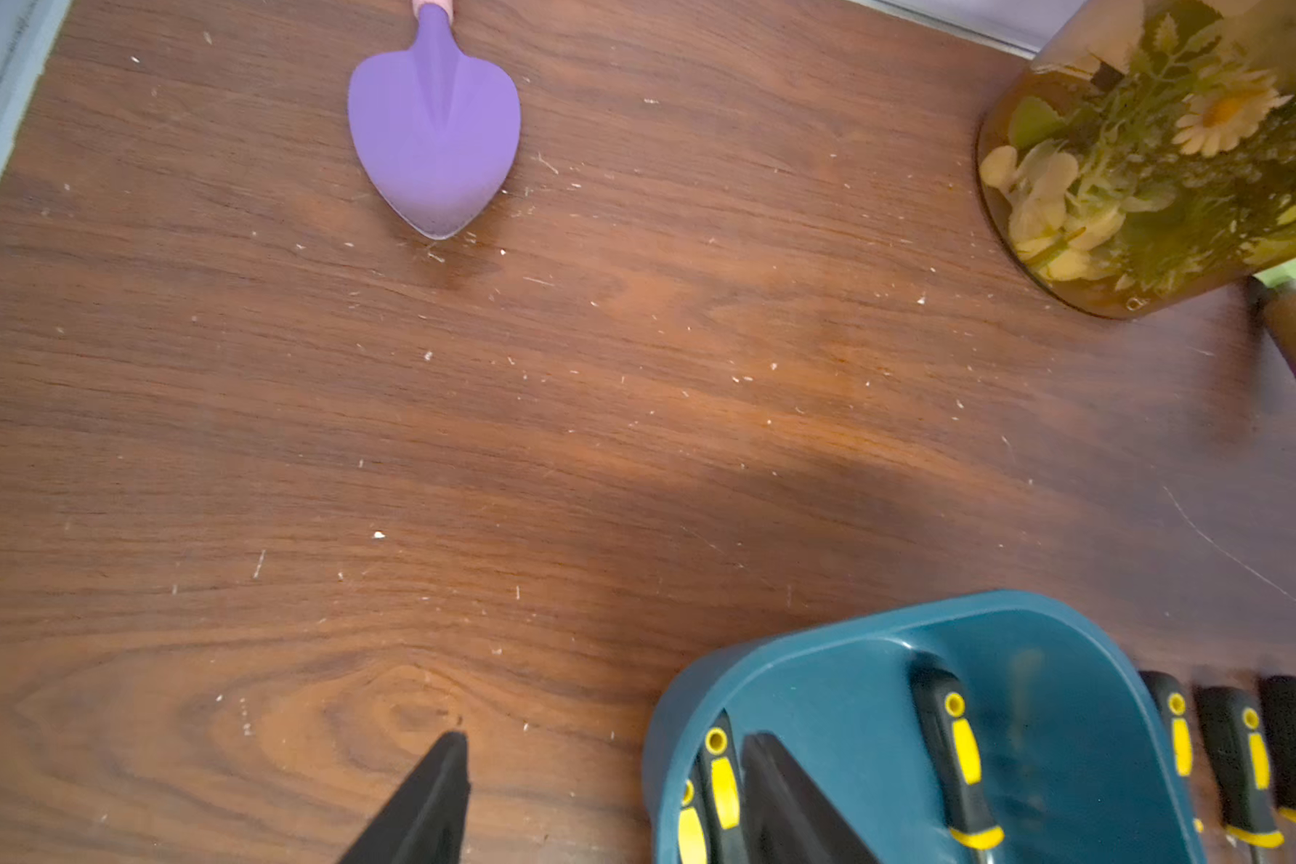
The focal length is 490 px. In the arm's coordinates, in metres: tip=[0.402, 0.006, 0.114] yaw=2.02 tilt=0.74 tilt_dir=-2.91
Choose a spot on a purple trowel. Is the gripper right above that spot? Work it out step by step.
Purple trowel: at (431, 102)
Where the gripper would land: (551, 672)
Offset right in the picture: about -0.060 m
Offset up in the picture: about 0.226 m
Picture right, in the arm's axes = (cos(yaw), sin(yaw)) = (cos(2.02), sin(2.02)) = (-0.434, 0.901)
Picture up, in the arm's axes = (-sin(yaw), cos(yaw)) = (-0.901, -0.434)
Move = offset right * picture right + offset up * picture up = -0.060 * (-0.434, 0.901) + 0.226 * (-0.901, -0.434) = (-0.178, -0.152) m
Target = tip + move = (0.402, 0.006) + (-0.178, -0.152) = (0.224, -0.146) m
Length of the move = sqrt((-0.178)^2 + (-0.152)^2) = 0.234 m
Lined up (within 0.02 m)? 0.234 >= 0.02, so no
